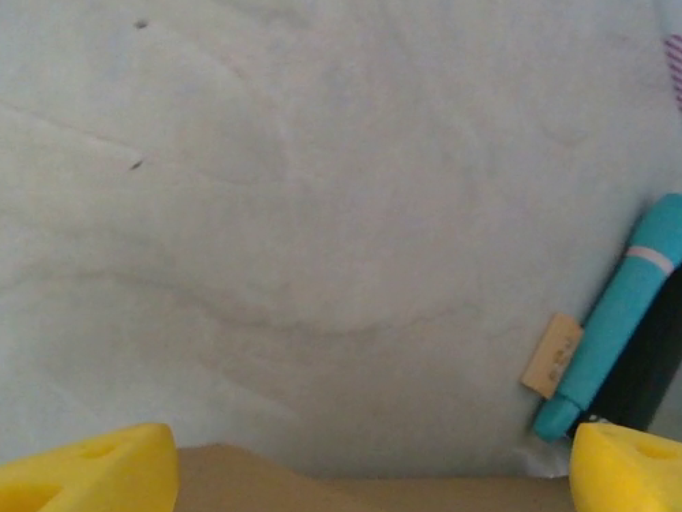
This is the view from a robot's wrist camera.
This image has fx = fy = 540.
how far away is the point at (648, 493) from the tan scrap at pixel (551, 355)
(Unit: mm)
approximately 355 millimeters
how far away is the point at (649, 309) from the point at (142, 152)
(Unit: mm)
approximately 418 millimeters
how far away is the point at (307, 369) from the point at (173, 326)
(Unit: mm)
approximately 74 millimeters
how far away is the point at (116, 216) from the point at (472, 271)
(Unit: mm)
approximately 206 millimeters
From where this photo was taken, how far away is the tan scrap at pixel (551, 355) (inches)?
approximately 15.6 inches
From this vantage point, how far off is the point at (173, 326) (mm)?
approximately 210 millimeters
